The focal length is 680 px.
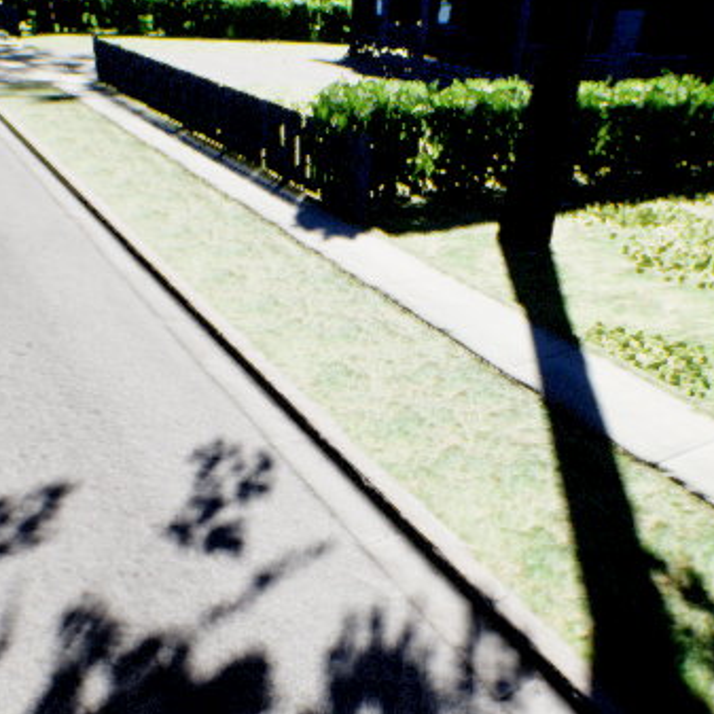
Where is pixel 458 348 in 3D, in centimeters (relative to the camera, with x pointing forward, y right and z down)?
(697, 105, -7)

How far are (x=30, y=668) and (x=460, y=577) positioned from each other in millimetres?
2490

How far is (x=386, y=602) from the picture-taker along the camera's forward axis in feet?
13.3

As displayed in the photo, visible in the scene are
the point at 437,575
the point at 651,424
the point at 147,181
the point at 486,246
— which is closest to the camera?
the point at 437,575

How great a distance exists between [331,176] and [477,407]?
6.40m

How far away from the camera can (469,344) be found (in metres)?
7.10

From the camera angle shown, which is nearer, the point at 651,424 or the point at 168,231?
the point at 651,424

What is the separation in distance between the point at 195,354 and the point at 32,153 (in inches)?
356

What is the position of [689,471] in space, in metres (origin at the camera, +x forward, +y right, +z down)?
(5.32, 2.65, 0.92)

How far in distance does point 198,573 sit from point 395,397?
2.49m

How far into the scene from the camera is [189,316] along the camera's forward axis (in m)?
7.47

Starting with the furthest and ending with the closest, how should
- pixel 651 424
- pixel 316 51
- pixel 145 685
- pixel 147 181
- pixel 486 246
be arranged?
pixel 316 51 → pixel 147 181 → pixel 486 246 → pixel 651 424 → pixel 145 685

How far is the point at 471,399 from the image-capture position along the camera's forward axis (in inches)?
239

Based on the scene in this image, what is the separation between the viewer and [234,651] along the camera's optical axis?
3657 mm

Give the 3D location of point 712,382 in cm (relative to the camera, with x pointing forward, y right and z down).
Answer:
(693, 366, 28)

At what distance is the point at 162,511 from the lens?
464cm

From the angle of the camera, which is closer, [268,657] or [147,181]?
[268,657]

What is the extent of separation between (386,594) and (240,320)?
3.85 metres

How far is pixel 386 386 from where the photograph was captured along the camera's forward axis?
6174 millimetres

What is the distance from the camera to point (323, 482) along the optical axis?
506 centimetres

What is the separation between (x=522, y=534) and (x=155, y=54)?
1246 inches

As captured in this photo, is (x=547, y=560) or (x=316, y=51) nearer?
(x=547, y=560)

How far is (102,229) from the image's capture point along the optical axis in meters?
9.81
